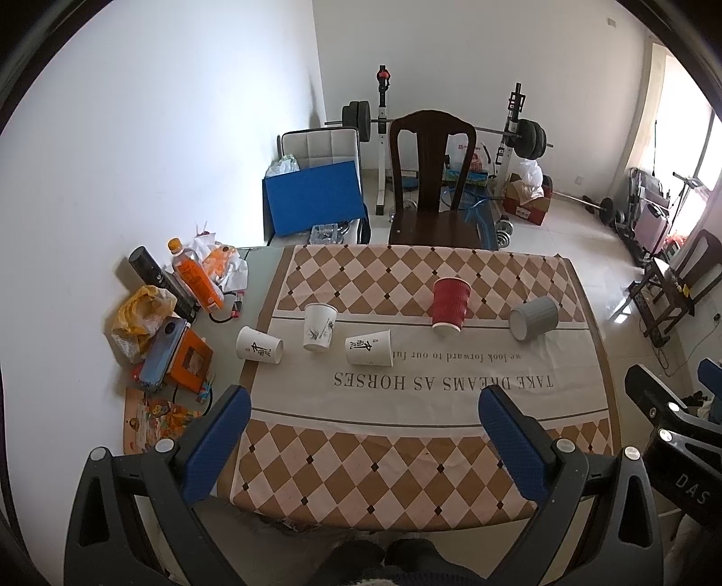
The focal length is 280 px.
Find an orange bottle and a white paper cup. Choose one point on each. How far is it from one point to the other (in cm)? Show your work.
Orange bottle: at (189, 269), depth ~ 52.6 cm
White paper cup: at (254, 345), depth ~ 53.7 cm
Offset across the image ~ 22.9 cm
Depth offset = 53.7 - 52.6 = 1.1 cm
Distance = sqrt(offset across the image**2 + depth offset**2) = sqrt(22.9**2 + 1.1**2) = 22.9 cm
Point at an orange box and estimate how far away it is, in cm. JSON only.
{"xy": [535, 210], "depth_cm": 182.8}
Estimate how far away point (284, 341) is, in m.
0.607
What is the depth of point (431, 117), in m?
1.026
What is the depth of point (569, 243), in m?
1.781
